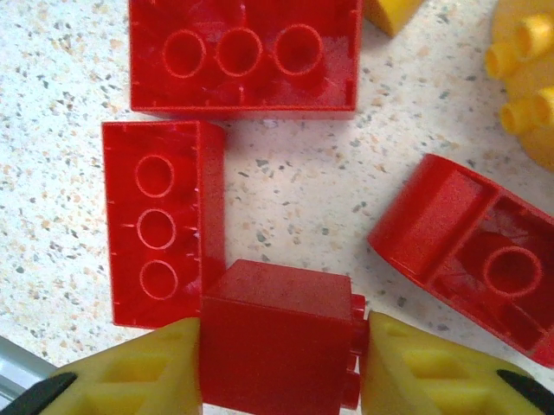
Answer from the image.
depth reading for the counter at column 303, row 185: 11.3 centimeters
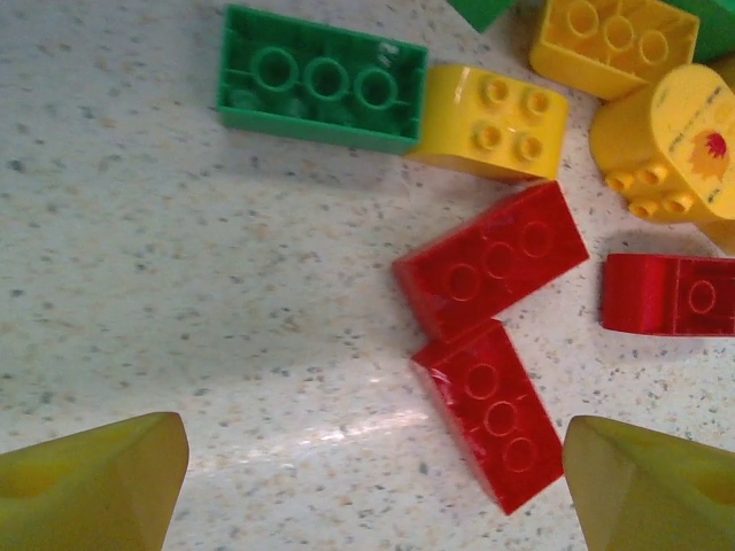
depth reading for the worktop at column 139, row 264: 14.9 centimeters
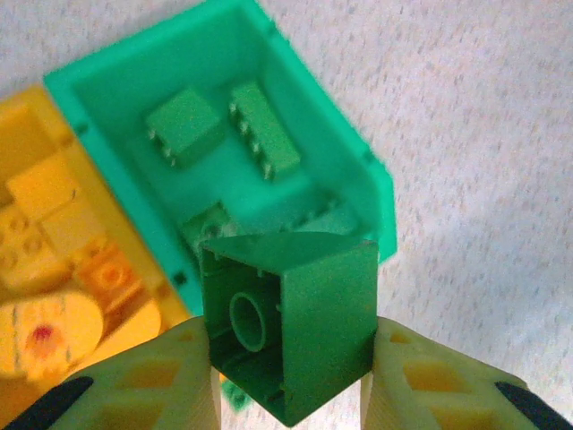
depth reading for the green lego at column 291, row 322: 6.8 centimeters
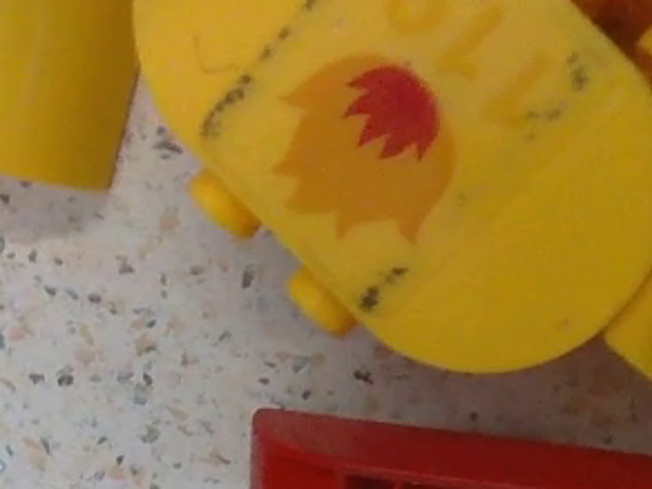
depth reading for the rounded yellow brick at column 405, row 101: 9.2 centimeters
